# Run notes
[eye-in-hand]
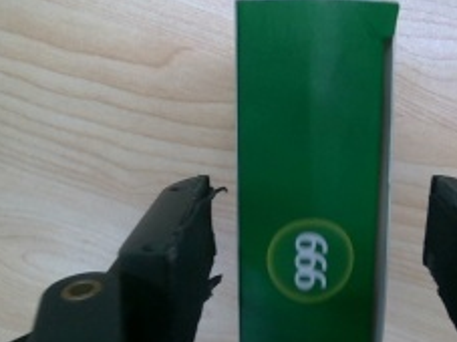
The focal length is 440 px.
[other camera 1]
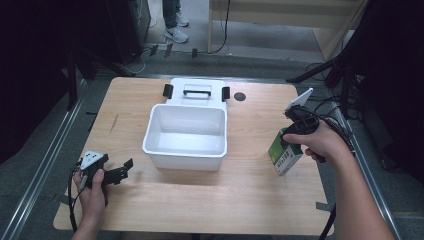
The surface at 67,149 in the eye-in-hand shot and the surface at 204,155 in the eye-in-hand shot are 7 centimeters apart.
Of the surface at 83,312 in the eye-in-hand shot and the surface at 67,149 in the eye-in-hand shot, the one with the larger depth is the surface at 67,149 in the eye-in-hand shot.
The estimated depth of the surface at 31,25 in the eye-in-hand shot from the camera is 22 centimeters.
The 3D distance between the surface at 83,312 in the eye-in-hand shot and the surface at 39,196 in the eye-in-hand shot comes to 19 centimeters.
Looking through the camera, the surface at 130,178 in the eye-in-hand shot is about 23 centimeters away.
